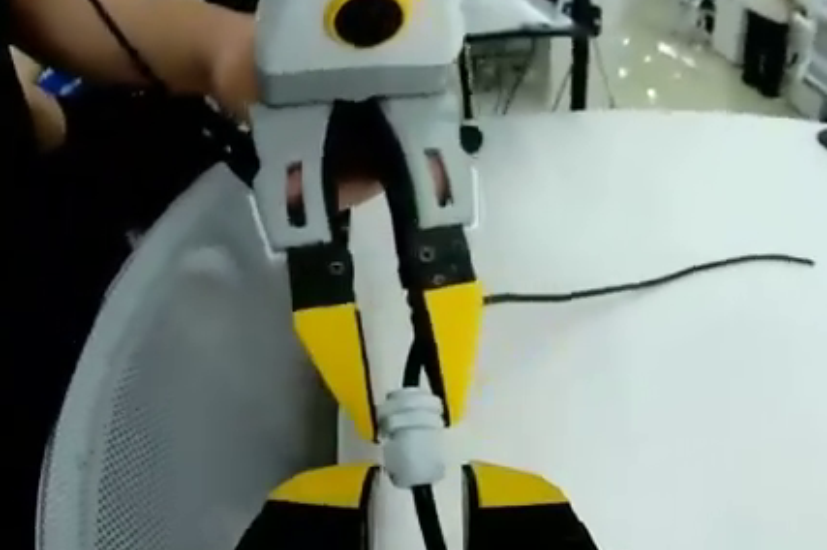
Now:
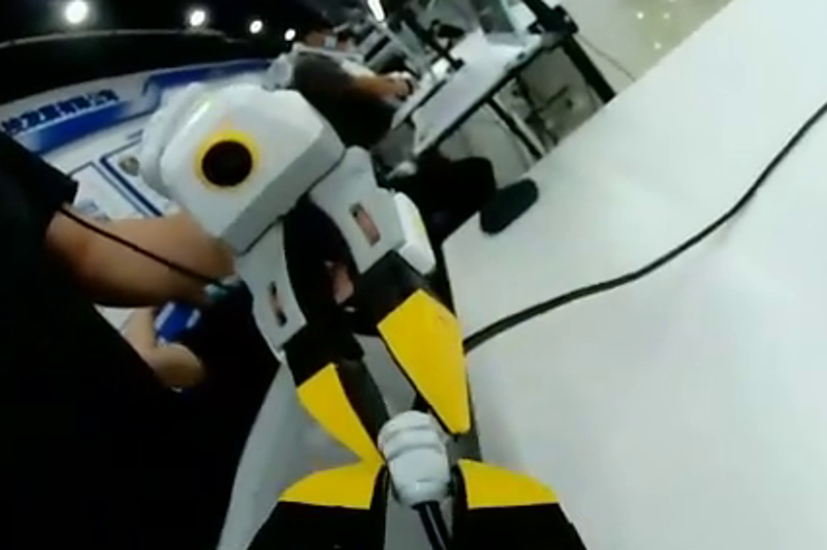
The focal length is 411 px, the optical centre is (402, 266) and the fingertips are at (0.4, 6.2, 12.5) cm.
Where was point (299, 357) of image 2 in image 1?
[304, 273]
